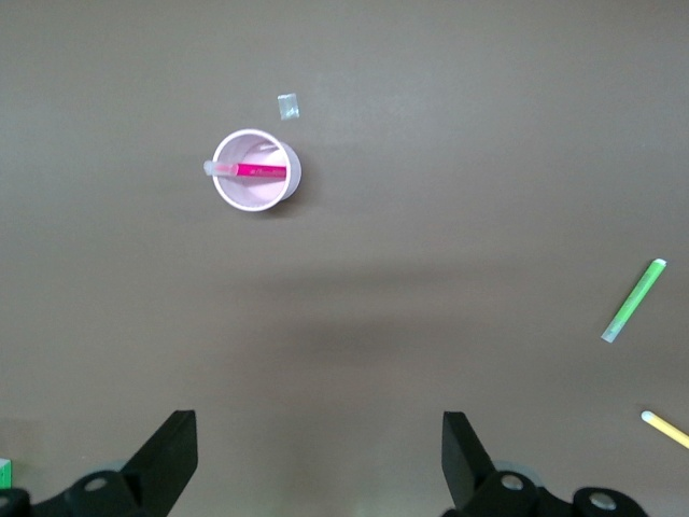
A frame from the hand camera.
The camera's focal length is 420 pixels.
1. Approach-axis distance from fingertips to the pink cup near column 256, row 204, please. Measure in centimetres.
Approximately 36.4 cm.
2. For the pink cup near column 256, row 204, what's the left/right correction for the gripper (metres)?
Left 0.103 m.
